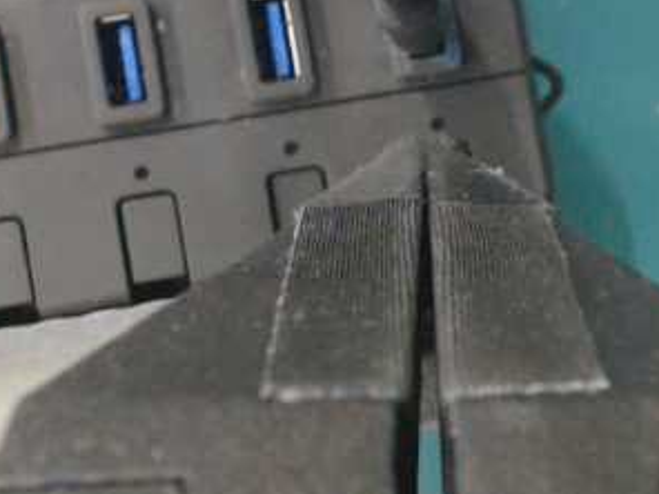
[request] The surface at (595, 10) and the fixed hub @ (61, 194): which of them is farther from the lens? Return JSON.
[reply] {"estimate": "surface at (595, 10)"}
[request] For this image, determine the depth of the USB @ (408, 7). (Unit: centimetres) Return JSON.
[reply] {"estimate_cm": 17.3}
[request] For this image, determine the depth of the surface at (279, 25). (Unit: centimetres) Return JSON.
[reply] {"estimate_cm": 20.1}
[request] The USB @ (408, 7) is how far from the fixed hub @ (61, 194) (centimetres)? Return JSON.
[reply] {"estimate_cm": 5.7}
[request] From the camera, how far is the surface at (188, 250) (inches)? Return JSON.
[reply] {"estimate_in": 7.8}
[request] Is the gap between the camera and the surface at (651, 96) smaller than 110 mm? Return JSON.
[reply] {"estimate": false}
